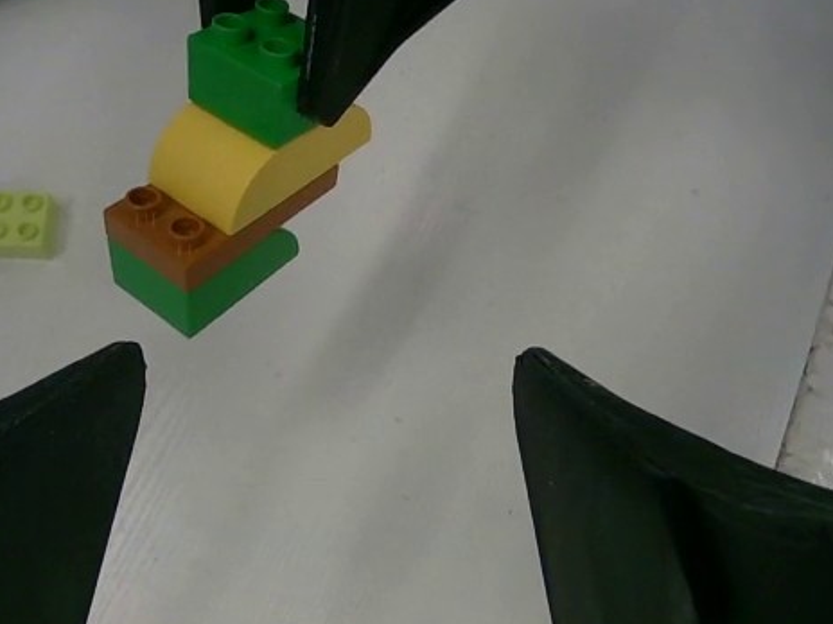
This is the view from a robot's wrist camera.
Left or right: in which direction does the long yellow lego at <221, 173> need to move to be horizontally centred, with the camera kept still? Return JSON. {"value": "right"}
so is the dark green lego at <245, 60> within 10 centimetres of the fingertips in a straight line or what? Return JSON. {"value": true}
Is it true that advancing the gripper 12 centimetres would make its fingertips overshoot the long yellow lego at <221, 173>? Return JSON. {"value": true}
